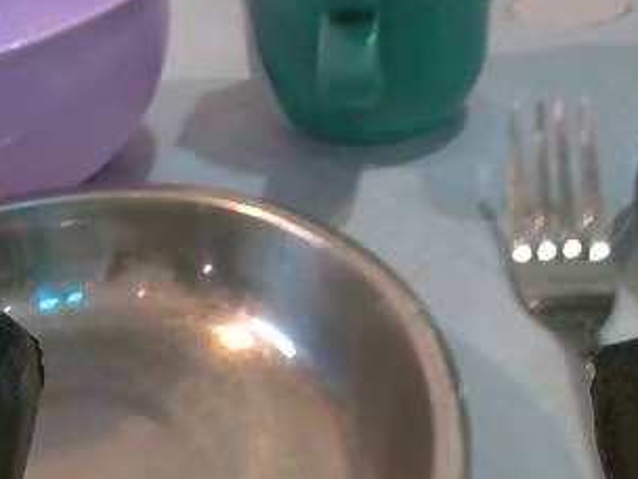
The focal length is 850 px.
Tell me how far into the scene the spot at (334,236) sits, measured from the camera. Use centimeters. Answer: Estimated at 18.6 cm.
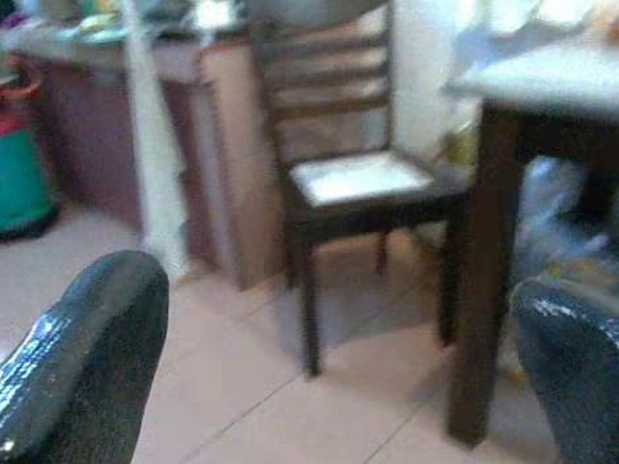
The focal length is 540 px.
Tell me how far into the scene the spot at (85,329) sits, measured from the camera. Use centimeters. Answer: Estimated at 7.1 cm.
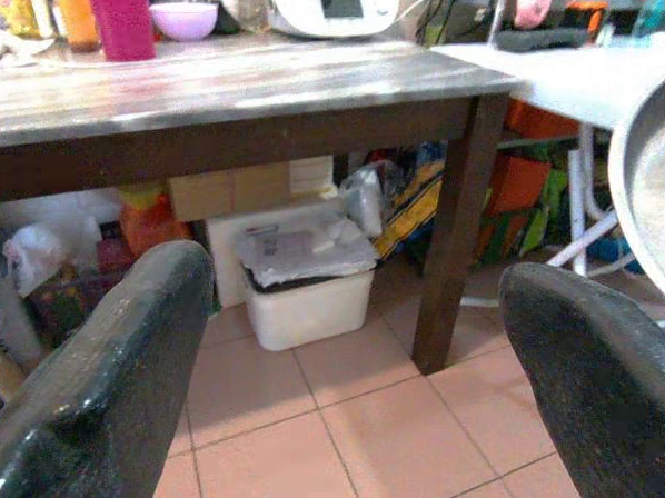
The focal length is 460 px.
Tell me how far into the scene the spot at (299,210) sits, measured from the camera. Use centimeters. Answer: Estimated at 119.0 cm.
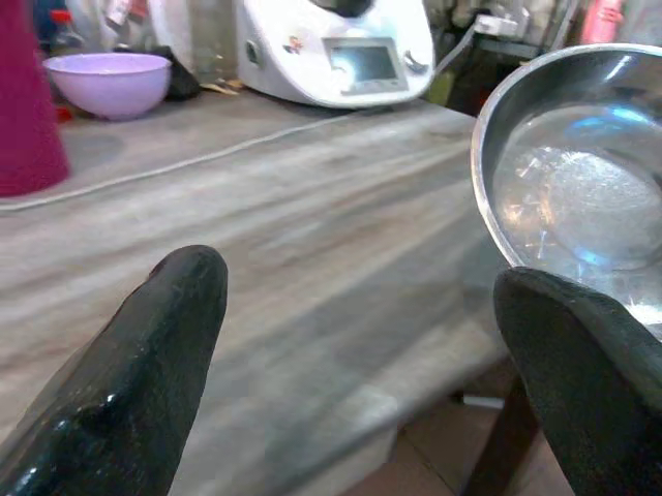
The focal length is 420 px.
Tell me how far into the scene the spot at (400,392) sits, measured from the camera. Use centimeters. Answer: Estimated at 20.3 cm.
